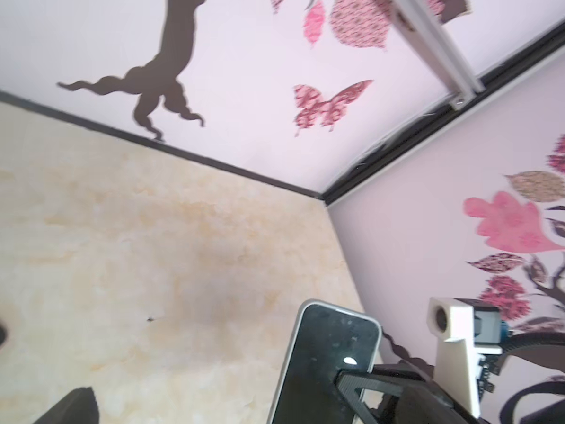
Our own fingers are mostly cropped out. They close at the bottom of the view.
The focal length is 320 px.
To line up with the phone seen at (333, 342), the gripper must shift right.
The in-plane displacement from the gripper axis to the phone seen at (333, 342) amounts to 3 in right and 5 in down.
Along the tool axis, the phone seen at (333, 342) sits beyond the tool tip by 6 in.
